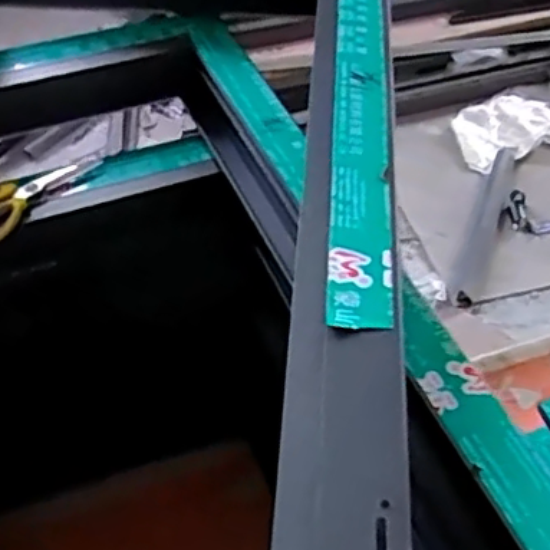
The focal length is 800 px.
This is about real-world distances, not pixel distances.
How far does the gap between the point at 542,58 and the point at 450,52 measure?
0.207 meters

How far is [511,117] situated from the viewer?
1578 millimetres

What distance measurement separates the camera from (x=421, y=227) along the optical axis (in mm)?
1377

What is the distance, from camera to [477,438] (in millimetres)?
497

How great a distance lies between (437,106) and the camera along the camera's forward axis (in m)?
1.665

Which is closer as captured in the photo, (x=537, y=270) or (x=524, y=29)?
(x=537, y=270)

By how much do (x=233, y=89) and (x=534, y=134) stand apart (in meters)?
0.931

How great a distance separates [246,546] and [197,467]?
0.392ft

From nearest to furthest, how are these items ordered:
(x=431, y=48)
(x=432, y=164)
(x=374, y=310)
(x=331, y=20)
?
(x=374, y=310) → (x=331, y=20) → (x=432, y=164) → (x=431, y=48)

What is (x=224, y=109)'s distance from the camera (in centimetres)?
79.1

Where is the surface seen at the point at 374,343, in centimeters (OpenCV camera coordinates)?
(6.0, 4.1, 47.9)

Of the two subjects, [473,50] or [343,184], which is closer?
[343,184]

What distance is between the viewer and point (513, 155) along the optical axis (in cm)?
151.3

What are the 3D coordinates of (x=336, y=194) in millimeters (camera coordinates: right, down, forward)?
(44, -57, 564)

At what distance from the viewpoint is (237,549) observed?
3.300ft

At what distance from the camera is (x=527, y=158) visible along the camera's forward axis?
4.928 ft

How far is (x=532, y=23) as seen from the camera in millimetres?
1715

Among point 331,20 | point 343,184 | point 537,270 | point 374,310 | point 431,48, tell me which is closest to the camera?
point 374,310

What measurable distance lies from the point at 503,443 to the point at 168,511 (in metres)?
0.639

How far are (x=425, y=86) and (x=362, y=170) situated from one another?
3.819 ft

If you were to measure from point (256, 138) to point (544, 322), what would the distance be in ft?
2.264

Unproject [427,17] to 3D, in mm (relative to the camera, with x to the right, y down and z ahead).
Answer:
(339, -572, 1768)

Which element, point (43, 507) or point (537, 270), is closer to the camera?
point (43, 507)
